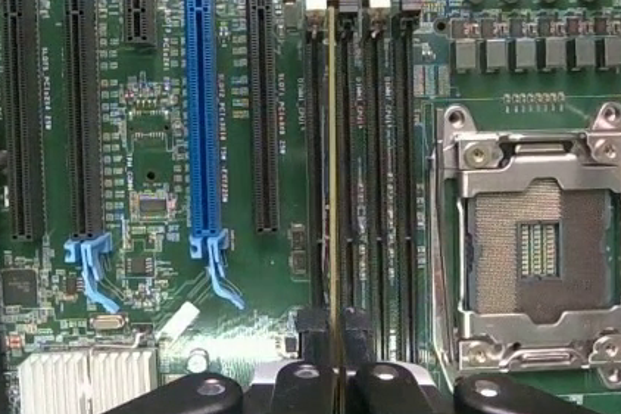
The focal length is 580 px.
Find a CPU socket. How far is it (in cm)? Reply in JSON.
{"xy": [545, 295], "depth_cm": 20.4}
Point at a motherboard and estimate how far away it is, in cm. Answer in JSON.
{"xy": [280, 89], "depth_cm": 20.2}
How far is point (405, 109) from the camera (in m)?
0.202
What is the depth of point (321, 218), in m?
0.203
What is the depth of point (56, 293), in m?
0.203
